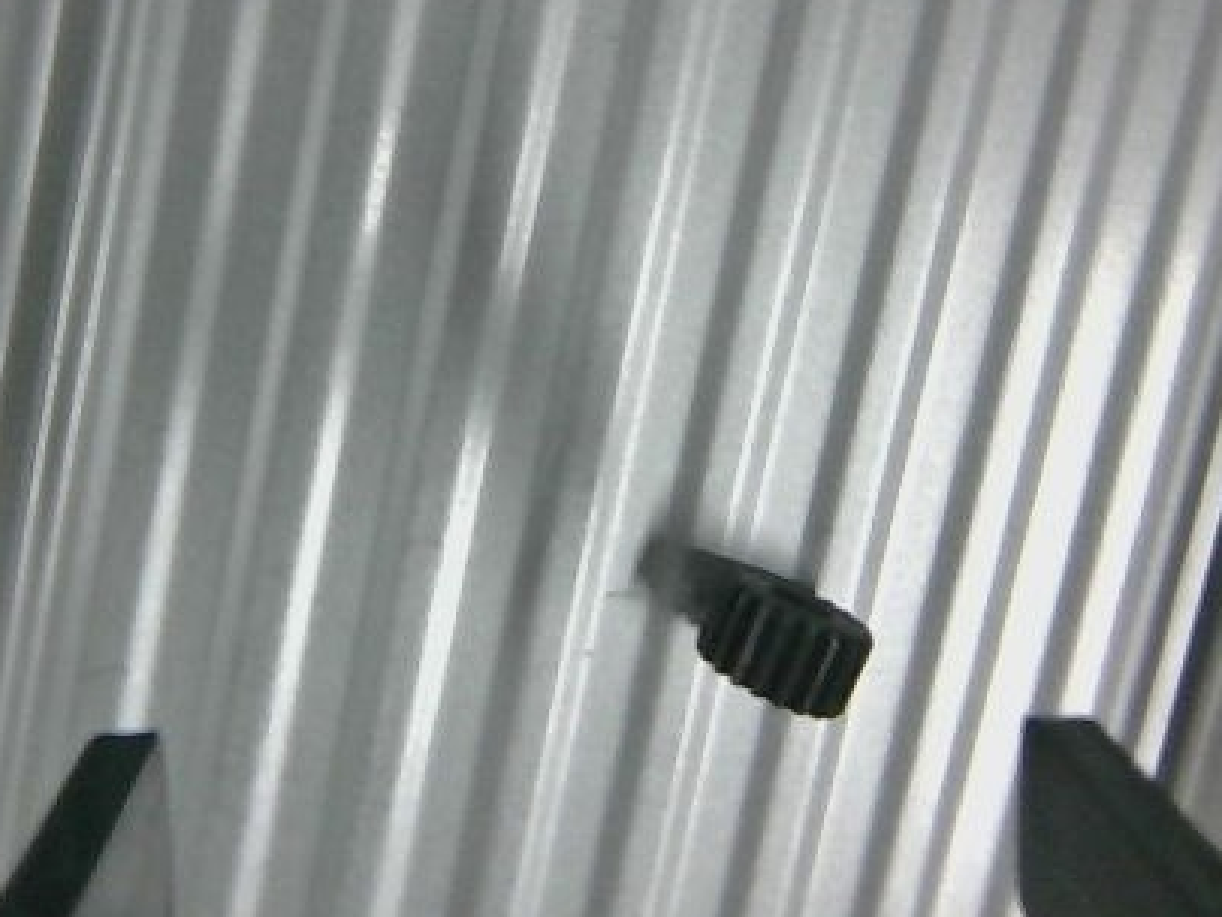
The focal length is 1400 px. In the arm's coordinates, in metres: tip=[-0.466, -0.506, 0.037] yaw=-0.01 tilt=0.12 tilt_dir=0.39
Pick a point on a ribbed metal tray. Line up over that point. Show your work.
Ribbed metal tray: pixel (617, 52)
Where the gripper would land: (535, 644)
Offset right in the image ≈ 0.012 m
Offset up in the image ≈ 0.082 m
Image right, in the arm's axes = (cos(yaw), sin(yaw)) = (cos(-0.01), sin(-0.01)) = (1.000, -0.010)
Image up, in the arm's axes = (-sin(yaw), cos(yaw)) = (0.010, 1.000)
Move = offset right * image right + offset up * image up = 0.012 * (1.000, -0.010) + 0.082 * (0.010, 1.000) = (0.013, 0.082) m
New position = tip + move = (-0.466, -0.506) + (0.013, 0.082) = (-0.453, -0.424) m
Length of the move = sqrt(0.013^2 + 0.082^2) = 0.083 m
Lined up to begin with (within 0.02 m)? 0.083 >= 0.02, so no
